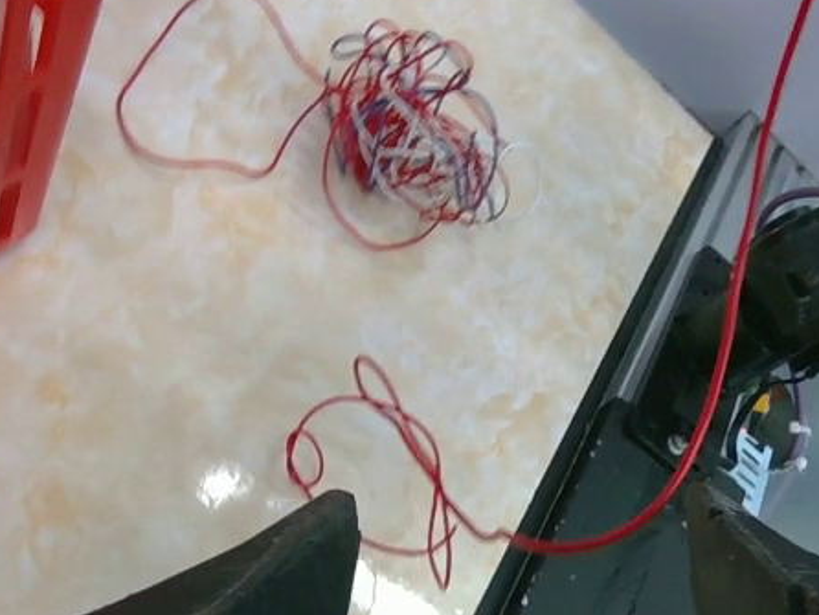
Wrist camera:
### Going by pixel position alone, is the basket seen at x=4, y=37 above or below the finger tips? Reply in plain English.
In the image, the basket seen at x=4, y=37 is above the finger tips.

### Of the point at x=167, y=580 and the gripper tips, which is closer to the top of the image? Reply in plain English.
The gripper tips are closer to the top edge than the point at x=167, y=580.

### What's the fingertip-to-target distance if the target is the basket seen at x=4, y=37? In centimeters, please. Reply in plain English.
My estimate: 18.9 cm.

